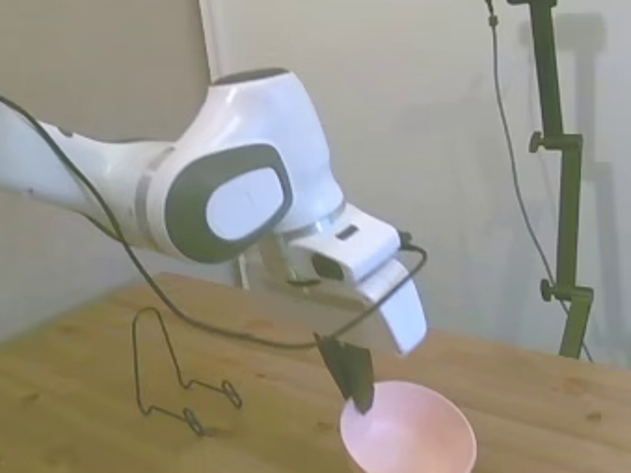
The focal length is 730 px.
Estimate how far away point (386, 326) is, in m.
0.592
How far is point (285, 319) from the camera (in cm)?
71.7
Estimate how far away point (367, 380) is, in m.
0.695
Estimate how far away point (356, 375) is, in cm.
68.1
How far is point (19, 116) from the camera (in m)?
0.565
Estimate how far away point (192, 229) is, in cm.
53.5
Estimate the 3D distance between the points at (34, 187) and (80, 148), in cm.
5.1
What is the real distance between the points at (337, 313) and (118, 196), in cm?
21.6
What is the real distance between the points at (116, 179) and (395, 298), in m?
0.250
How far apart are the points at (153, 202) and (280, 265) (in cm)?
13.7
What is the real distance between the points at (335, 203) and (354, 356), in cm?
15.2
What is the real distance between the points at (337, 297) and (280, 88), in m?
0.189
